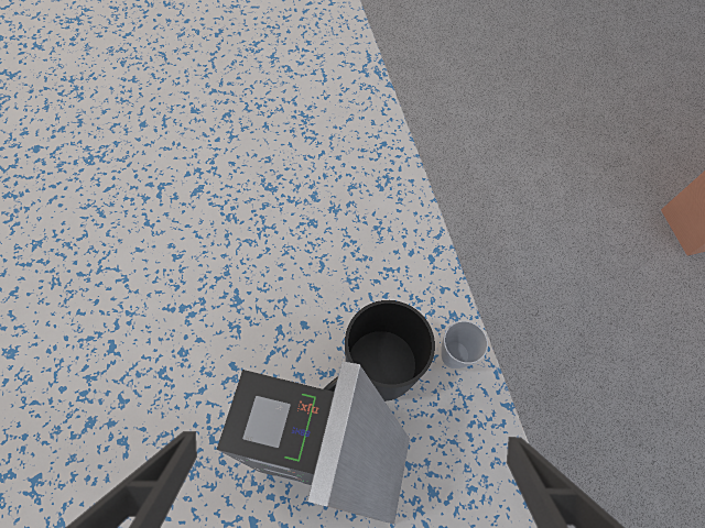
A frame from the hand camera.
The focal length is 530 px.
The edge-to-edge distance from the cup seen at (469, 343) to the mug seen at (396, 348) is 1.7 cm.
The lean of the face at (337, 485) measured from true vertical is 16 deg.
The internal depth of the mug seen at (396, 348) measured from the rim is 8.2 cm.
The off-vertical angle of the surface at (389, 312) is 2 deg.
